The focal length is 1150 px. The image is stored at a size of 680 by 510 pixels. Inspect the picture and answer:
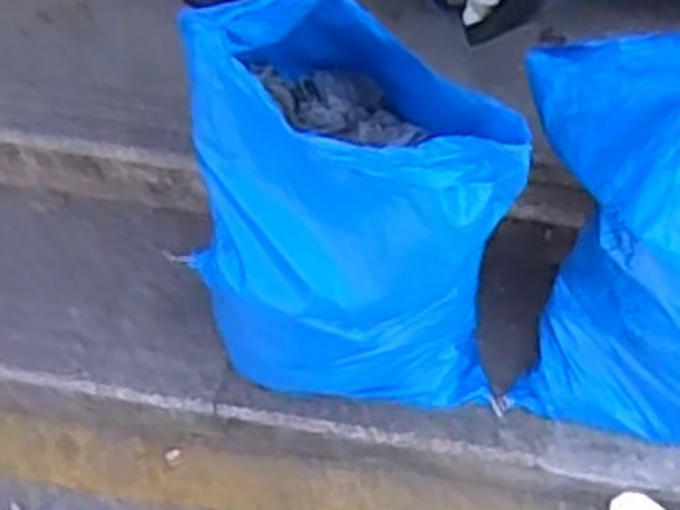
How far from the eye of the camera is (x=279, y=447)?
63.74 inches

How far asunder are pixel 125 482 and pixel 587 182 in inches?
29.70

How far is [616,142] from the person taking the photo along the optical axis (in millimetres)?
1323

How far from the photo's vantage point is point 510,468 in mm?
1500

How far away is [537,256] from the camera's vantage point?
5.158 ft

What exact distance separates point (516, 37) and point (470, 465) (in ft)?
2.110

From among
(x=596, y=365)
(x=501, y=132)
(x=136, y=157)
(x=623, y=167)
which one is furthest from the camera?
(x=136, y=157)

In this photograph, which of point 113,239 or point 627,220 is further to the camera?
point 113,239

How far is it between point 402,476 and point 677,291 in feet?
1.681

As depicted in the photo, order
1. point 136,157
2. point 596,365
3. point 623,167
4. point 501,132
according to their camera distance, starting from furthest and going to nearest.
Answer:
1. point 136,157
2. point 596,365
3. point 623,167
4. point 501,132

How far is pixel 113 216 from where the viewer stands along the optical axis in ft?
5.651

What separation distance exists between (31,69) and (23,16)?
0.125m

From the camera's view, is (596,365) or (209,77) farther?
(596,365)

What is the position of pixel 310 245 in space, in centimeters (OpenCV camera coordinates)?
(-3.1, -1.0, 121.8)

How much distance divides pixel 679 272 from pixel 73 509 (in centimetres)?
87.5

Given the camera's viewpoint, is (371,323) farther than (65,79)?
No

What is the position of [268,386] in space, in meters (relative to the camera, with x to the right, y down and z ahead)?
(-0.093, 0.171, 1.479)

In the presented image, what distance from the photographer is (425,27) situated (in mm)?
1705

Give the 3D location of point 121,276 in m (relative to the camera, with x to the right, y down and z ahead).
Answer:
(-0.316, 0.031, 1.668)

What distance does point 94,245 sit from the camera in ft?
5.577

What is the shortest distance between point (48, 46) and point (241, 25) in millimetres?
590

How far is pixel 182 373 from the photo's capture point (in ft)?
5.105

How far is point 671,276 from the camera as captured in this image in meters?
1.238
